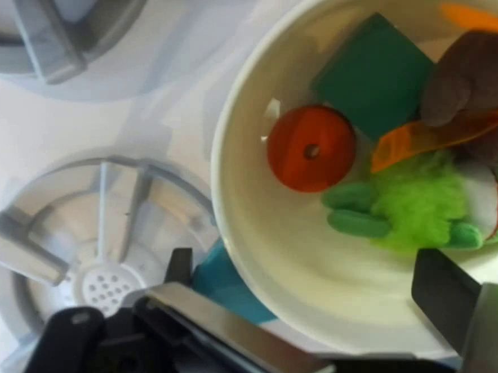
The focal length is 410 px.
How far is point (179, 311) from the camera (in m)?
0.103
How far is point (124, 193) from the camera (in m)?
0.183
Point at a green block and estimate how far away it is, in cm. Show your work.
Pixel: (375, 76)
Edge pixels: (339, 49), (415, 111)
Apparent size = √((415 - 339)² + (111 - 49)²) = 98 px
Physical size ≈ 3.6 cm
Distance = focal length · physical size / apparent size = 410 · 3.6 / 98 = 15.1 cm
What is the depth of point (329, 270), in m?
0.178
